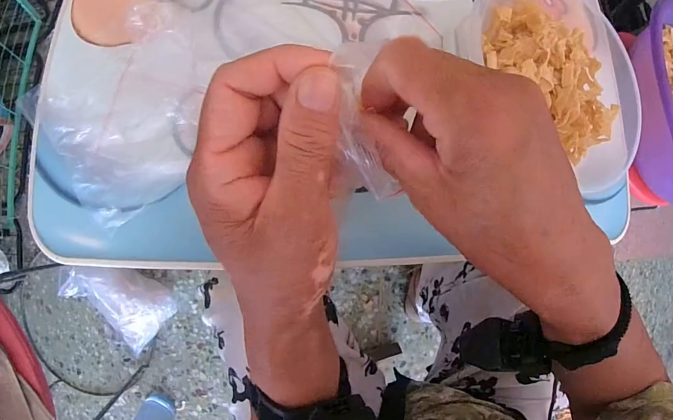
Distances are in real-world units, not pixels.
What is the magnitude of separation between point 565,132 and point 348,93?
0.631 feet

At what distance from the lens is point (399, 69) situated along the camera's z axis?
14.1 centimetres

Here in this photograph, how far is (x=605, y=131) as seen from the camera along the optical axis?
0.253 m

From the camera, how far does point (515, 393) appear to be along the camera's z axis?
39.4 cm

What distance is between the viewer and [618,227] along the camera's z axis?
0.351m

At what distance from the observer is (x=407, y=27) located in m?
0.301

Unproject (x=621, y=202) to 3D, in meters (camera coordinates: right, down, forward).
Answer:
(0.320, -0.004, 0.353)

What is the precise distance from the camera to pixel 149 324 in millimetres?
662

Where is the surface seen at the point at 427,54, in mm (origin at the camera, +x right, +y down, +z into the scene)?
(33, -59, 136)

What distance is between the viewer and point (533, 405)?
1.264ft

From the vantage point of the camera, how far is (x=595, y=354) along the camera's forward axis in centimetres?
18.1

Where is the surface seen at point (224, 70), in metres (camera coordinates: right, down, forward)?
(-0.044, -0.053, 0.140)

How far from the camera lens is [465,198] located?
0.141 metres
